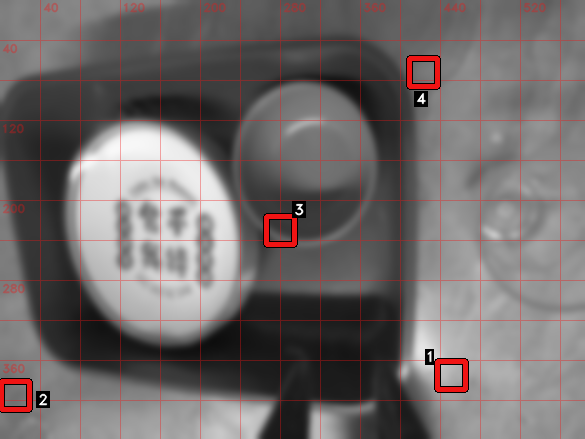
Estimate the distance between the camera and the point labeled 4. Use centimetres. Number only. 21.3
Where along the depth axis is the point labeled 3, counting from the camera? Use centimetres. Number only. 23.4
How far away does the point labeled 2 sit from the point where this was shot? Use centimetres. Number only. 47.6
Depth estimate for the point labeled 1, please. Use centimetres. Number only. 23.9
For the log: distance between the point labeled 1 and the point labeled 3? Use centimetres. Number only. 20.2
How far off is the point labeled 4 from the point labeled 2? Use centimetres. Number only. 65.6
